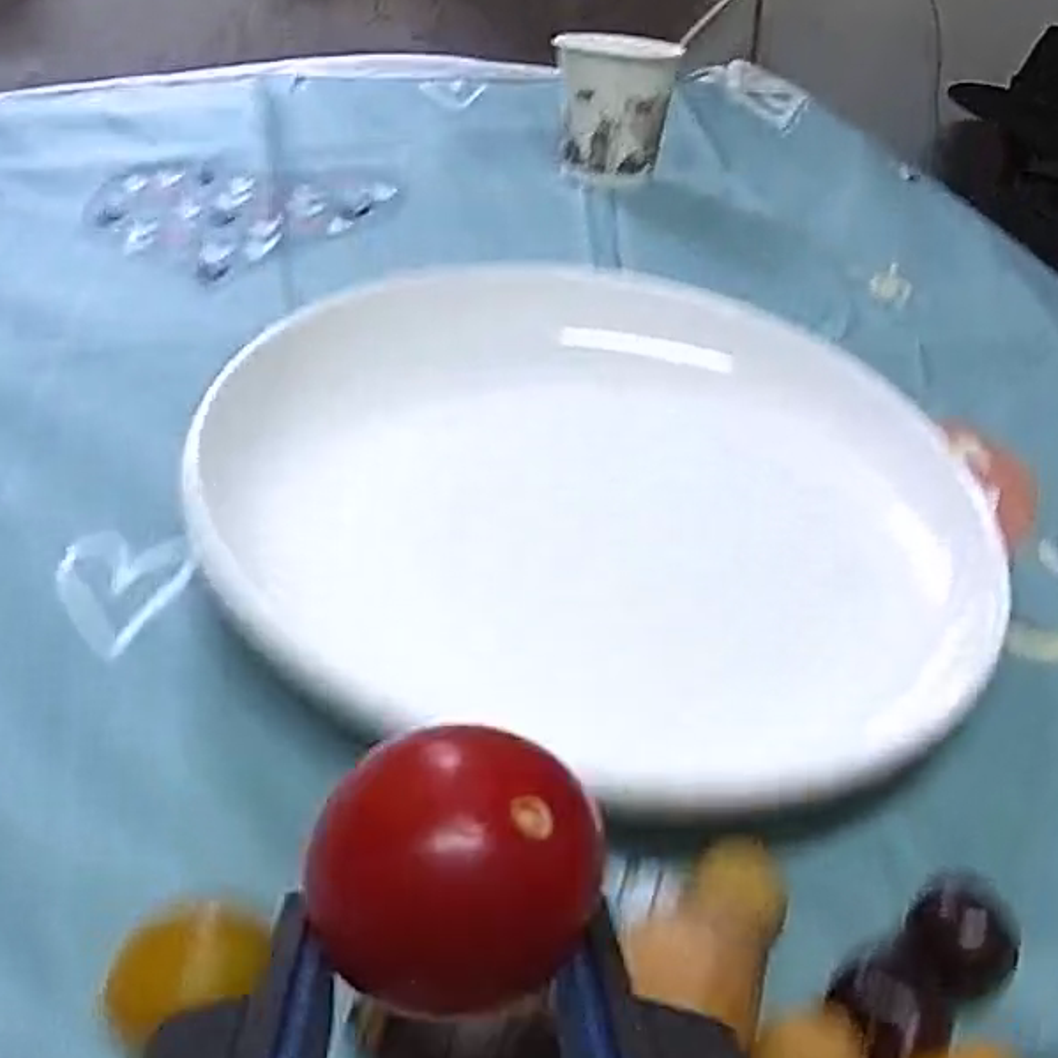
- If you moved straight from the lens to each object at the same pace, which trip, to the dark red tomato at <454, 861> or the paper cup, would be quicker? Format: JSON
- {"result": "the dark red tomato"}
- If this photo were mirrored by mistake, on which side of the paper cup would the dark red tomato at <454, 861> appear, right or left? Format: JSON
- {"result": "right"}
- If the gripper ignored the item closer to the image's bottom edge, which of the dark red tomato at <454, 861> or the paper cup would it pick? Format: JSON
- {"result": "the paper cup"}
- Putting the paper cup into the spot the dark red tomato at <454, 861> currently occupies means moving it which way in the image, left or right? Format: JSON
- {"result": "left"}
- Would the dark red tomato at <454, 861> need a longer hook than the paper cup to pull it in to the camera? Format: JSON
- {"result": "no"}
